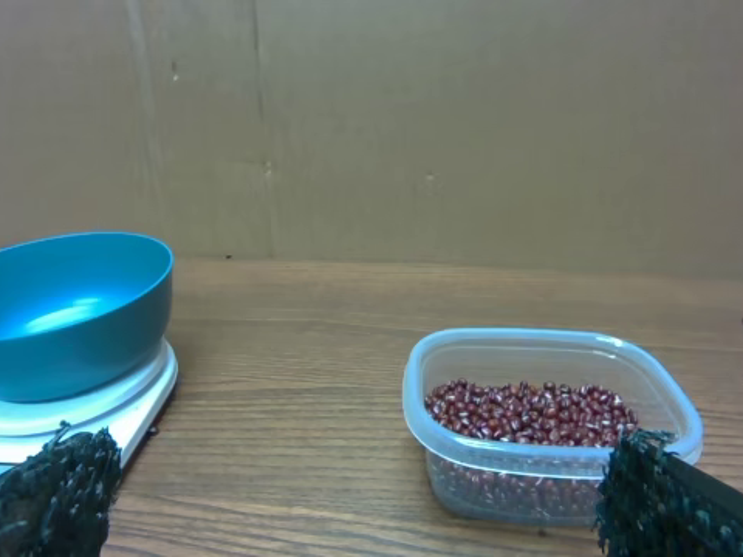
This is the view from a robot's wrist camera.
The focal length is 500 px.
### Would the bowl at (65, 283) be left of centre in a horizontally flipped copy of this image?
no

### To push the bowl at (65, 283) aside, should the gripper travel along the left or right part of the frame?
left

